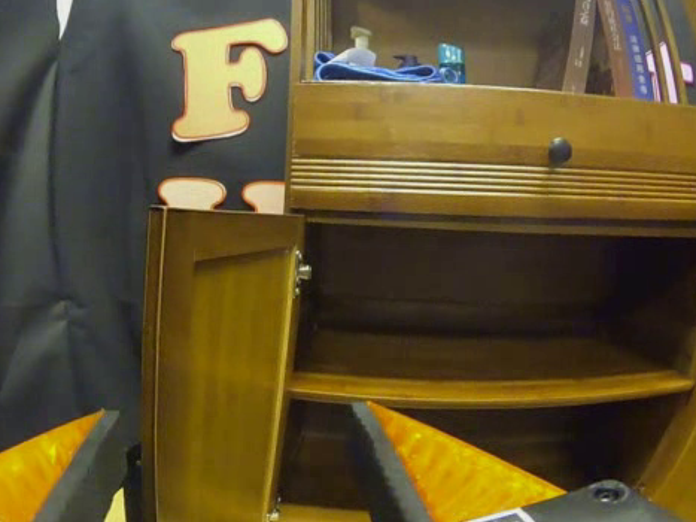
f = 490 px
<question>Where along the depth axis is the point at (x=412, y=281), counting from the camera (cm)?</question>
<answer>84.3 cm.</answer>
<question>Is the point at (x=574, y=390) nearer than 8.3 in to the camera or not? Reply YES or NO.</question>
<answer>NO.</answer>
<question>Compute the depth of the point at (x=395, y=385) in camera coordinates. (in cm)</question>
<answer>55.3 cm.</answer>
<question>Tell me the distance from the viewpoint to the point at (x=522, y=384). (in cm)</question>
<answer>56.1 cm.</answer>
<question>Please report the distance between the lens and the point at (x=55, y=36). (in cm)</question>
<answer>96.8 cm.</answer>
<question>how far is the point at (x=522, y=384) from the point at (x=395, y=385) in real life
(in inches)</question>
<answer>6.5 in.</answer>
